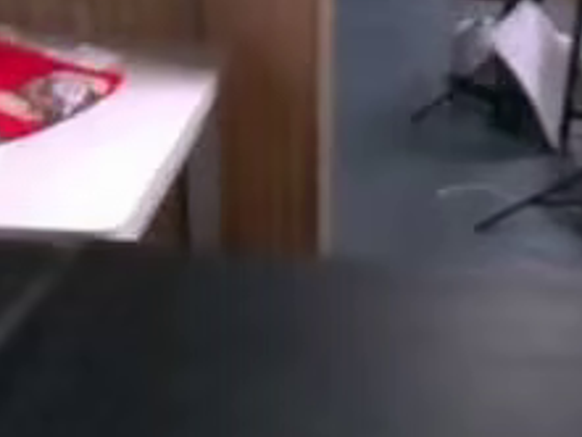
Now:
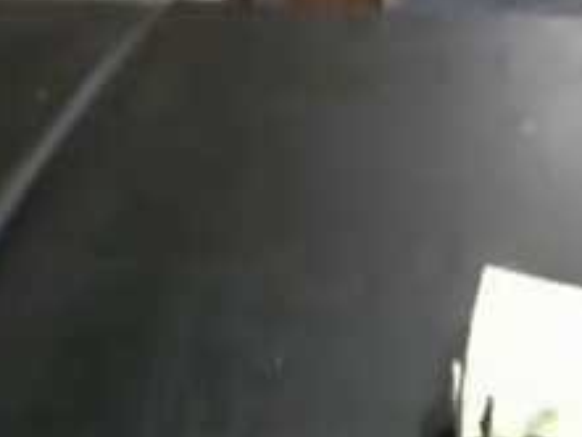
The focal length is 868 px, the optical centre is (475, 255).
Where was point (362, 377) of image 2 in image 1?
out of view
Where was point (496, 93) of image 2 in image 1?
[414, 364]
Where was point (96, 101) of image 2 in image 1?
out of view
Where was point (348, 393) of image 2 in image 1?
out of view
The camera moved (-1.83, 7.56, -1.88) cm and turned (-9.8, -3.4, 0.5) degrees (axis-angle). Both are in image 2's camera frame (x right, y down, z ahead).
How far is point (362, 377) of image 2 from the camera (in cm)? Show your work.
Same point in image 1: out of view, so can't triangulate
Depth ≈ 32.6 cm
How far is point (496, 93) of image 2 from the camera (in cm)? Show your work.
Same point in image 1: (414, 364)
Lens distortion: small
Corrected for the turn = (414, 364) rotated by (9.8, 3.4, -0.5) degrees = (466, 215)
Parallax in y = 215 - 93 = 122 px
Pixels from centre = 215 - 255 = -40 px
Depth = (focal length * move down - pixels from centre * move ahead) / parallax = (868 * 7.56 - (-40) * (-1.88)) / 122 = (6562.08 - 75.2) / 122 = 6486.88 / 122 = 53.2 cm
